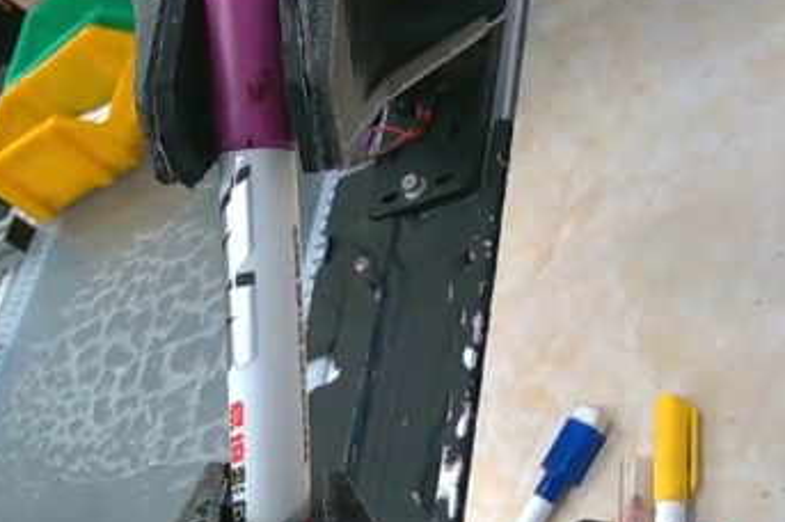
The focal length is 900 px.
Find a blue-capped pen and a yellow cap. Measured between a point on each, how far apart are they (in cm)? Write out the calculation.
Blue-capped pen: pixel (580, 438), depth ≈ 34.1 cm
Yellow cap: pixel (676, 420), depth ≈ 31.9 cm
Gap across the image ≈ 2.9 cm
Depth gap = 34.1 - 31.9 = 2.2 cm
Straight-line distance = √(gap across the image² + depth gap²) = √(2.9² + 2.2²) = 3.6 cm
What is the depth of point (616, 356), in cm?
36.1
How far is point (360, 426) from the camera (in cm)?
43.4
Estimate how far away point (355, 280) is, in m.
0.49
